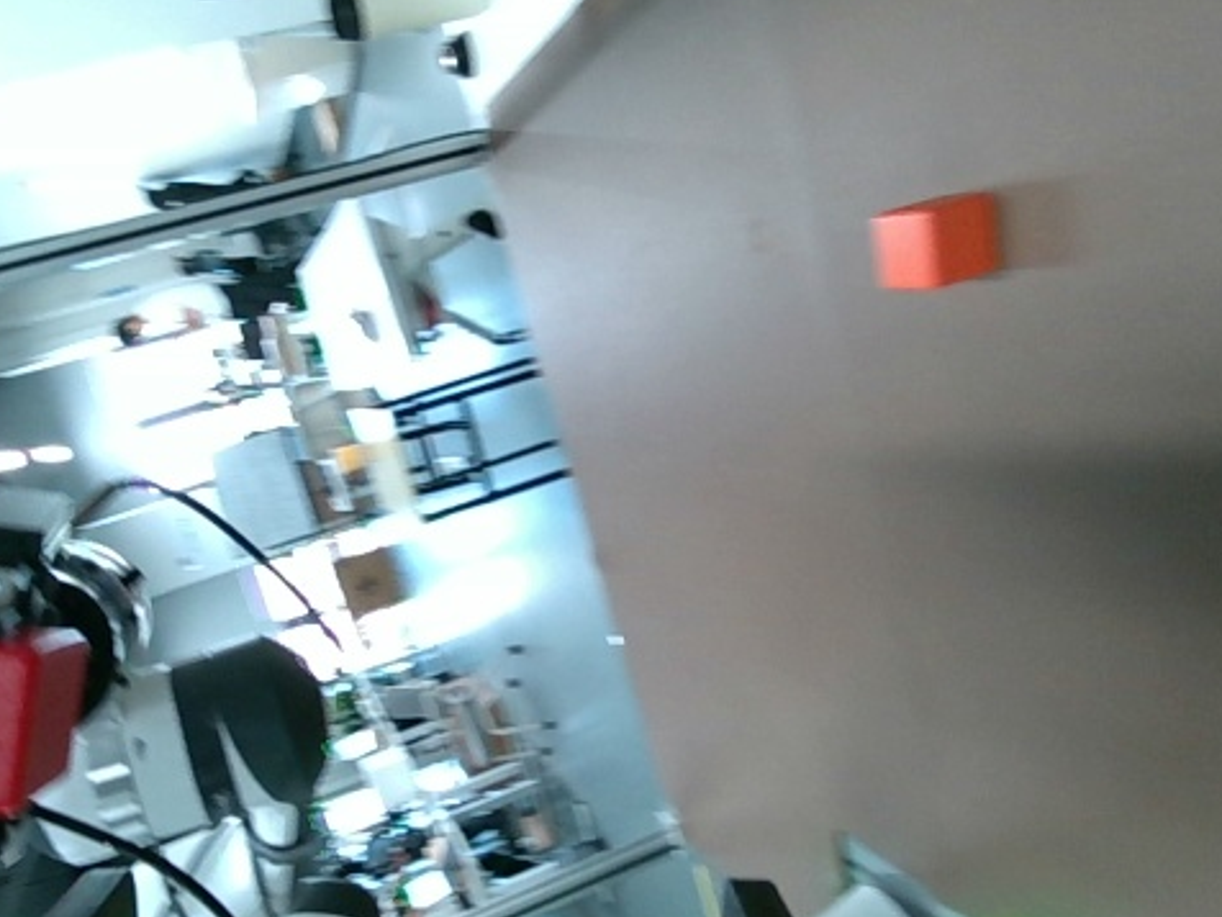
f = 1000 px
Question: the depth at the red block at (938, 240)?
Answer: 0.619m

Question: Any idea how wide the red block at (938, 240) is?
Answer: 0.051m

